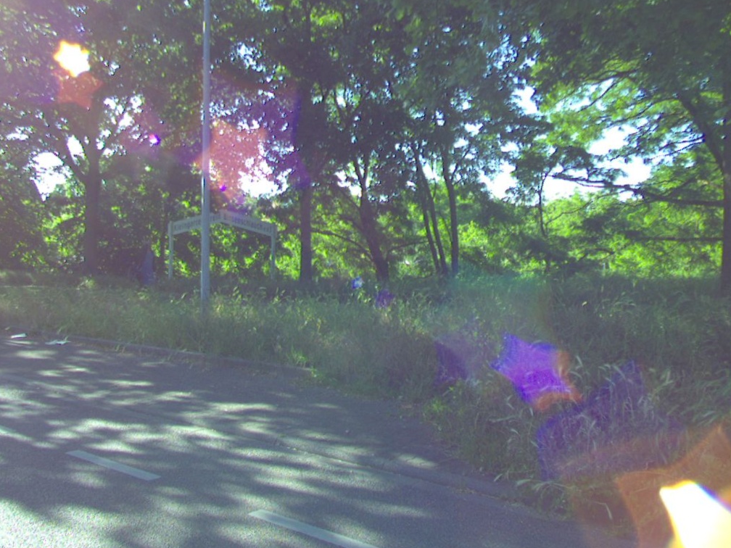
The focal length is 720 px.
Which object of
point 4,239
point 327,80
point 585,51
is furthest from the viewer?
point 4,239

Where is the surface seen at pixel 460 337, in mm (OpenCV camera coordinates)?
(957, 627, 7673)

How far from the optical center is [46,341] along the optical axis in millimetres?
11138

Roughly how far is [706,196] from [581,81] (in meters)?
12.6

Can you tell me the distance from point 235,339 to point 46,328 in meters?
4.25

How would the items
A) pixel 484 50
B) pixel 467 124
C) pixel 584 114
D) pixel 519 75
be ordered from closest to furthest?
pixel 484 50 → pixel 519 75 → pixel 467 124 → pixel 584 114

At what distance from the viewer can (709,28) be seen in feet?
19.3

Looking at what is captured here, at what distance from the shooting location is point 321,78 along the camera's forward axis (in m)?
16.6

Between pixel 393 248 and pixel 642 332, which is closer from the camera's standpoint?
pixel 642 332

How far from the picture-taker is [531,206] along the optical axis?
2487 centimetres

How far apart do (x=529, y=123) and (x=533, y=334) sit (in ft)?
61.5

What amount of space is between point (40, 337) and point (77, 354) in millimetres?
1885

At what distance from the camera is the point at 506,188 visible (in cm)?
2499

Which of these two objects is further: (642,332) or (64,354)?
(64,354)

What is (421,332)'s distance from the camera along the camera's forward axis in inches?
320

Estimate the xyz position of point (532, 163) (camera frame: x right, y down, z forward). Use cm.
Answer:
(487, -318, 2173)

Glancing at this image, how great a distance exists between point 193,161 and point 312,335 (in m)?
10.1

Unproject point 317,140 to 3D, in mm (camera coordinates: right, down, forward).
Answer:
(-971, -2624, 14521)

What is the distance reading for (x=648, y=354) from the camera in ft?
19.4

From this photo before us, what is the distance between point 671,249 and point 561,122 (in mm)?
5920

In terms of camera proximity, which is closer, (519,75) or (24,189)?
(519,75)

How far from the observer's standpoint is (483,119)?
84.1ft

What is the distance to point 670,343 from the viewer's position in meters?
6.18
